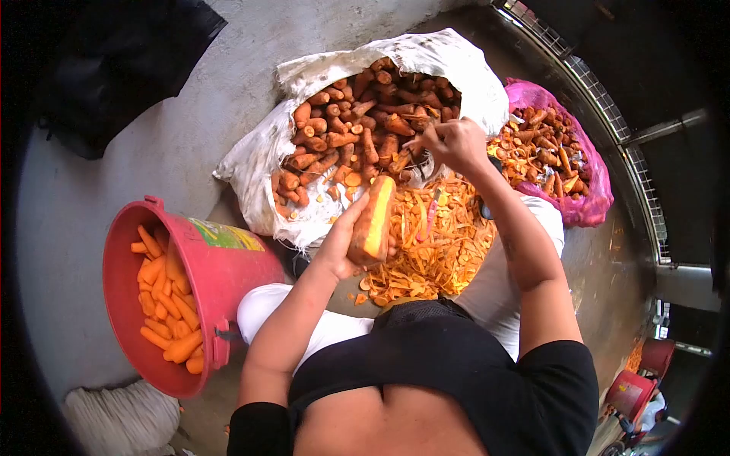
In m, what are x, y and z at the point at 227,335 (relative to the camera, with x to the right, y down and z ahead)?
(-0.257, 0.170, 0.324)

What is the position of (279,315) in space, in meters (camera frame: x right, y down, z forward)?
(-0.137, 0.111, 0.308)

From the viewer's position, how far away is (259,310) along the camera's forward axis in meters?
0.343

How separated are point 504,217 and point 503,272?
11.4cm

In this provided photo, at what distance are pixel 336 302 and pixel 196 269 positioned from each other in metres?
0.582

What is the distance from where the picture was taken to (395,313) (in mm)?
387

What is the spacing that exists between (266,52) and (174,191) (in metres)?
0.504

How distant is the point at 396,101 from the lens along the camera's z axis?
70.2cm

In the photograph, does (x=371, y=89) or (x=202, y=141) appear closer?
(x=202, y=141)

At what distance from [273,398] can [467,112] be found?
0.825 m

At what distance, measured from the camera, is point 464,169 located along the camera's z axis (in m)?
0.305

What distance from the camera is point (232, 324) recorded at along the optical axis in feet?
1.245

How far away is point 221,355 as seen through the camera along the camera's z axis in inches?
12.03

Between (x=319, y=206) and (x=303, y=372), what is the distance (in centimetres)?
64.7

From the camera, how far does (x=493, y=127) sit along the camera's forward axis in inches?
25.78

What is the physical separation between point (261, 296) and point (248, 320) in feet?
0.170

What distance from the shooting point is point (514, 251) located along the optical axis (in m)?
0.302

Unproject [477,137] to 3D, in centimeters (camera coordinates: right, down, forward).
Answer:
(15.0, -14.7, 29.0)

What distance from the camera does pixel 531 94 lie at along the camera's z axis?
70.4cm
